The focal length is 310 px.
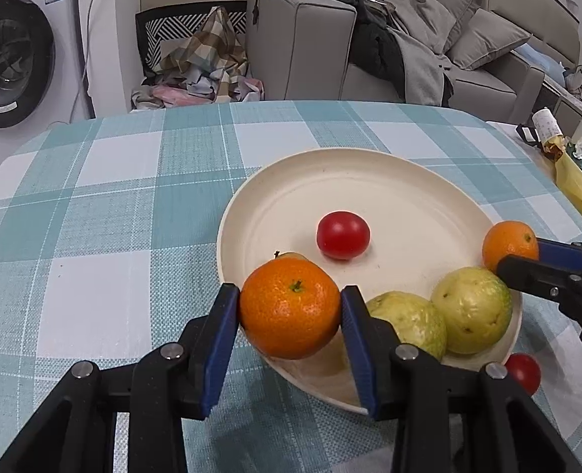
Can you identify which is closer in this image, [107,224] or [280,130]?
[107,224]

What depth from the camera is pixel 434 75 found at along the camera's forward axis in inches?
38.13

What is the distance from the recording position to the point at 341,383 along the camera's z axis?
6.02 inches

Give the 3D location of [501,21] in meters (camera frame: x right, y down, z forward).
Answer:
(1.115, -1.096, 1.026)

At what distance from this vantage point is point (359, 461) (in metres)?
0.134

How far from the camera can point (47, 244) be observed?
0.646ft

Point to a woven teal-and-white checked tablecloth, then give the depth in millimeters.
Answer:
[97,209], 229 millimeters

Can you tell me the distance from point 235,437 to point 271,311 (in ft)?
0.286

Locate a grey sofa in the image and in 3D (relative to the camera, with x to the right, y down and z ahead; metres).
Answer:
(481, 87), at (0.889, -0.669, 1.103)

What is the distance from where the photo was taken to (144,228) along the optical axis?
8.79 inches

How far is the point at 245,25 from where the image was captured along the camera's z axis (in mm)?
1316

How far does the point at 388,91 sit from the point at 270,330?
1119mm

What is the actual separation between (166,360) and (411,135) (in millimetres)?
391

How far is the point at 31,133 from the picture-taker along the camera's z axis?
0.863 m

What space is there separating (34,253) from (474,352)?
323 mm

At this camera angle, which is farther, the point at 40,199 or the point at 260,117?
the point at 260,117

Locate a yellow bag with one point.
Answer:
(580, 189)

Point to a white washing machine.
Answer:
(2, 54)

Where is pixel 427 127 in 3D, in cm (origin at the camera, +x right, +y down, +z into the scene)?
(20.0, -15.6, 39.9)

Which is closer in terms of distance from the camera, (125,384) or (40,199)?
(125,384)

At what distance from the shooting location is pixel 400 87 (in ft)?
3.191

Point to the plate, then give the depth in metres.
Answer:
(398,198), 0.257 metres
